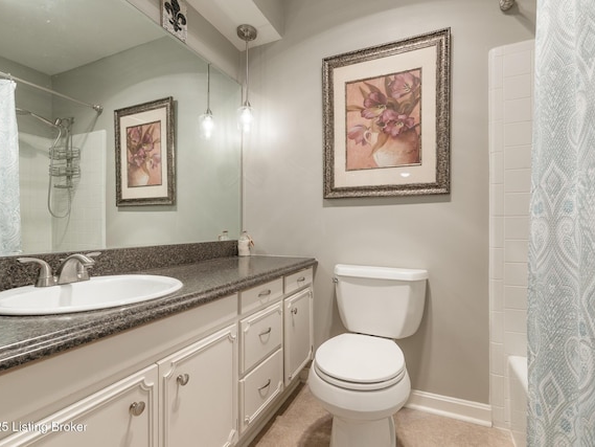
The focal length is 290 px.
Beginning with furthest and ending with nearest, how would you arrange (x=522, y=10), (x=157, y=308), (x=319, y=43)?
(x=319, y=43) → (x=522, y=10) → (x=157, y=308)

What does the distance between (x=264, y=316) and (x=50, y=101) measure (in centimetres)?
121

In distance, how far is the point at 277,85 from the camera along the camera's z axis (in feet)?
6.63

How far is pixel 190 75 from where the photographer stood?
5.76ft

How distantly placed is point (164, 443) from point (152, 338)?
327 millimetres

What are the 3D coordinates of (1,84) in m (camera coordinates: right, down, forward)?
(-1.00, -0.47, 1.00)

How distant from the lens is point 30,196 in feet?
3.52

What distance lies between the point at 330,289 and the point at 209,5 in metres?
1.87

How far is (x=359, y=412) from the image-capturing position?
1.05m

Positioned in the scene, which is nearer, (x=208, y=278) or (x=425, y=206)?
(x=208, y=278)

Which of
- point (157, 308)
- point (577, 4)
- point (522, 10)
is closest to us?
point (577, 4)

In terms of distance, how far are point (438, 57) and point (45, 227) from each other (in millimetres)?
1999

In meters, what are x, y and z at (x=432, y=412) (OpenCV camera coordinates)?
(0.76, 1.06, 1.60)

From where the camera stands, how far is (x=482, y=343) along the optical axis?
1.52 m

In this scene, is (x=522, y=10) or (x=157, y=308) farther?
(x=522, y=10)

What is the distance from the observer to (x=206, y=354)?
3.39 feet

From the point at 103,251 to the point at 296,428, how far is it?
126cm

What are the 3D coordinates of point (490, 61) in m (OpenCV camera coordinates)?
(1.01, -0.84, 1.48)

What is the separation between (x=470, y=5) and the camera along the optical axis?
4.99ft

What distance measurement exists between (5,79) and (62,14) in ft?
1.21

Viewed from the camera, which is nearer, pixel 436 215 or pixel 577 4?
pixel 577 4

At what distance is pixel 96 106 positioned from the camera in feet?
4.17

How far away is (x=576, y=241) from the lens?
1.78 ft
